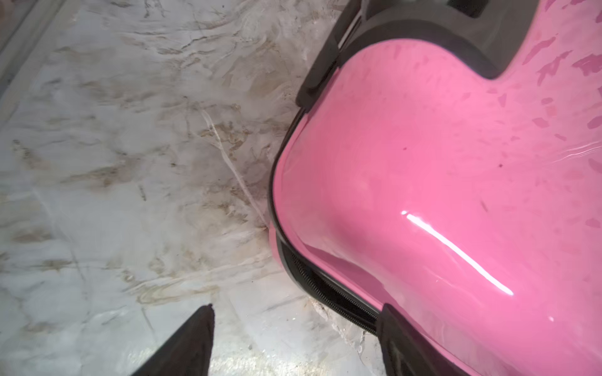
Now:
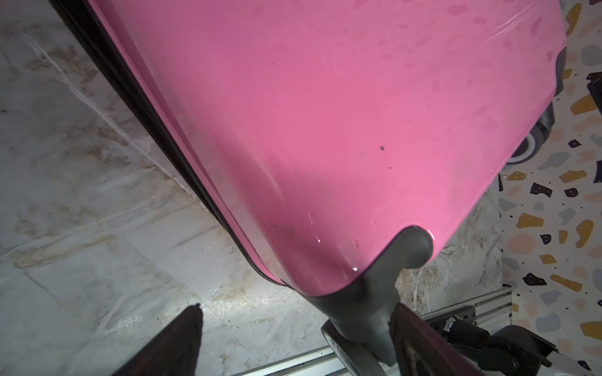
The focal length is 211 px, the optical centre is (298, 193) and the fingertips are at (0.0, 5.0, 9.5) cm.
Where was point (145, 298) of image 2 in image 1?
[228, 362]
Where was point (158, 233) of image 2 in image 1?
[254, 293]
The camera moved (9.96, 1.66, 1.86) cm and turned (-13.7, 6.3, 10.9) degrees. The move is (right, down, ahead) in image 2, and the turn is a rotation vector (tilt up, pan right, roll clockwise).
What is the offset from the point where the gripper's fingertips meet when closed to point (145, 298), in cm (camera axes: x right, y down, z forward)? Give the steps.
In image 1: (228, 362)
Lens distortion: small
Corrected for the turn = (228, 362) rotated by (13.7, -6.3, -10.9) degrees = (239, 306)
Parallax in x = 239 − 145 = 94 px
Pixels from centre = 239 − 298 = -59 px
Depth = (focal length × move right − pixels from centre × move ahead) ÷ parallax = (211 × 9.96 − (-59) × 1.86) ÷ 94 = (2101.56 − (-109.74)) ÷ 94 = 2211.3 ÷ 94 = 23.5 cm
Right of the camera ≈ -17.0 cm
Down from the camera ≈ 11.0 cm
From the fingertips = (right, down, depth) − fingertips = (-17.0, 11.0, 23.5) − (0.0, 5.0, 9.5) = (-17.0, 6.0, 14.0) cm
Between the fingers? no
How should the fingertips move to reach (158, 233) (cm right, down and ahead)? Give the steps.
In image 1: (254, 293)
Lens distortion: small
Corrected for the turn = (254, 293) rotated by (13.7, -6.3, -10.9) degrees = (248, 246)
Parallax in x = 248 − 158 = 90 px
Pixels from centre = 248 − 298 = -50 px
Depth = (focal length × move right − pixels from centre × move ahead) ÷ parallax = (211 × 9.96 − (-50) × 1.86) ÷ 90 = (2101.56 − (-93)) ÷ 90 = 2194.56 ÷ 90 = 24.4 cm
Right of the camera ≈ -16.2 cm
Down from the camera ≈ 4.3 cm
From the fingertips = (right, down, depth) − fingertips = (-16.2, 4.3, 24.4) − (0.0, 5.0, 9.5) = (-16.2, -0.7, 14.9) cm
Between the fingers? no
